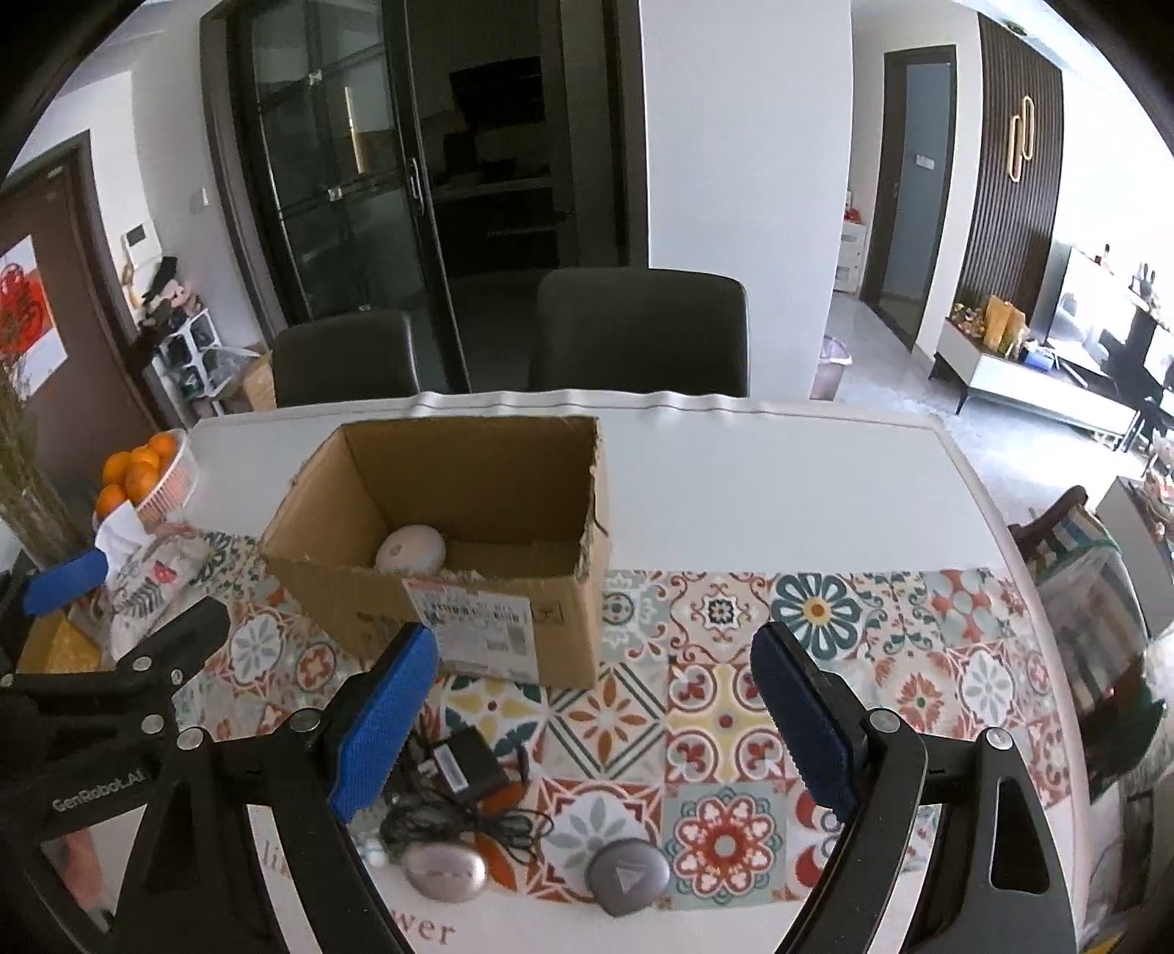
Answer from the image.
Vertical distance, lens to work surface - 34.5 cm.
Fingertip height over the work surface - 22.6 cm.
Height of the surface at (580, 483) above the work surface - 9.0 cm.
